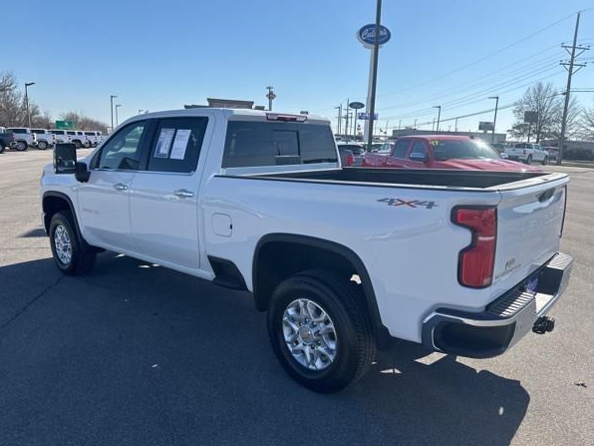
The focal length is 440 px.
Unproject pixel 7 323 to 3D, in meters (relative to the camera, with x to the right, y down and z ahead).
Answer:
(-2.74, 0.95, 4.18)

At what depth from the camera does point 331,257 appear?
3.31 metres

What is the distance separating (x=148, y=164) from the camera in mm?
4345

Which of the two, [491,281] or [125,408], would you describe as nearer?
[491,281]

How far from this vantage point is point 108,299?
482 cm

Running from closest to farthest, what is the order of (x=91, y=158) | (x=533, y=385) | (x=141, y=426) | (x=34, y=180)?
(x=141, y=426) < (x=533, y=385) < (x=91, y=158) < (x=34, y=180)

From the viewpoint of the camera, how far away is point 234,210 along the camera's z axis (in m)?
3.46

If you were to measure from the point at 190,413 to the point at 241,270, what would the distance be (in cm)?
111

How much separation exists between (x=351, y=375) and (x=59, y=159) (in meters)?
4.37

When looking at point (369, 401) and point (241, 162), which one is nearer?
point (369, 401)

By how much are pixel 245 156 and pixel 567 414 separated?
10.4 ft

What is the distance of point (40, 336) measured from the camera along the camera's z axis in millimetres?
3919

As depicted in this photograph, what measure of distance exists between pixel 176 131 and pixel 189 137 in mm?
217

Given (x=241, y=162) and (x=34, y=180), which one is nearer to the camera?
(x=241, y=162)

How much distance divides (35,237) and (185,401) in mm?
6029

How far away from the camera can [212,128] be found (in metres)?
3.86

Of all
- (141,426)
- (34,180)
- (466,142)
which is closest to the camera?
(141,426)

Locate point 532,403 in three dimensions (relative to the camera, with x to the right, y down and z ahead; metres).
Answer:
(1.63, 1.24, 3.02)

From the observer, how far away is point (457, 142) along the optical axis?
10.4m

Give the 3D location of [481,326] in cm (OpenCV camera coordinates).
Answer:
(98, 55, 233)

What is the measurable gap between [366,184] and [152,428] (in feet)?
6.61

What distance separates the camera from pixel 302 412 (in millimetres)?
2932

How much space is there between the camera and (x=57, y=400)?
3.00m
